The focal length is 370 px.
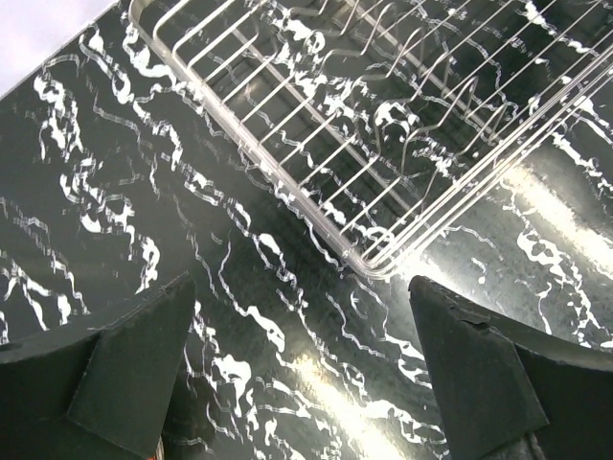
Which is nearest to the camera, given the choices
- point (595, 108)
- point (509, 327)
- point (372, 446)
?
point (509, 327)

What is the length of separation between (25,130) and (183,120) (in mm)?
185

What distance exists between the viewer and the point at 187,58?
16.41 inches

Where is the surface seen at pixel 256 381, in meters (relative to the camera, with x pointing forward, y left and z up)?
(0.360, 0.050, -0.143)

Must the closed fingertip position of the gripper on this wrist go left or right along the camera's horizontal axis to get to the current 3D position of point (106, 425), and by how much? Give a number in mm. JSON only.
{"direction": "left", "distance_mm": 45}

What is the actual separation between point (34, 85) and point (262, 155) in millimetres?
285

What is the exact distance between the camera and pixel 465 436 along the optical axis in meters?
0.098

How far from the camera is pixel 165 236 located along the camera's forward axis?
388mm

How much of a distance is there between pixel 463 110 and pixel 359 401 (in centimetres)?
30.8

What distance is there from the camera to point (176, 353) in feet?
0.426

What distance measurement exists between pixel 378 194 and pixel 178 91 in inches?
9.74

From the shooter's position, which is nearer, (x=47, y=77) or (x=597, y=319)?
(x=597, y=319)

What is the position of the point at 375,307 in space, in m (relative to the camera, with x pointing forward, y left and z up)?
(0.362, -0.066, -0.071)

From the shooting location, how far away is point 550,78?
1.254 feet

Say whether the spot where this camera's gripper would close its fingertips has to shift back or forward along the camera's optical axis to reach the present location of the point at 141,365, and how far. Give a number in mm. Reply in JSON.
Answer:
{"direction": "back", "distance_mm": 47}

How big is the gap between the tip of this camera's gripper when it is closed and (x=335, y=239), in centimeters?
22.8

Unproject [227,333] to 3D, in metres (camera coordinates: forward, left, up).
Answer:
(0.369, 0.080, -0.099)

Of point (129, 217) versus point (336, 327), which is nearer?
point (336, 327)

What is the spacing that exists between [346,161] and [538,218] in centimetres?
19.8

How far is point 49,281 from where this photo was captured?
1.282 feet

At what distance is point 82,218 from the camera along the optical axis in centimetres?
39.8

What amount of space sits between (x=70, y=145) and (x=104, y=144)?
0.041 metres

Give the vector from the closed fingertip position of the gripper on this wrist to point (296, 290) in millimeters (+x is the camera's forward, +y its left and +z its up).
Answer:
(221, 9, -37)

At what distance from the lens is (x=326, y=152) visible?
389 mm

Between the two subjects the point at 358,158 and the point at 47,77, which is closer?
the point at 358,158

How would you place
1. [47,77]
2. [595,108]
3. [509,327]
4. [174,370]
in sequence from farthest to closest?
1. [47,77]
2. [595,108]
3. [174,370]
4. [509,327]

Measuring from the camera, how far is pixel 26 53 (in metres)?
0.413
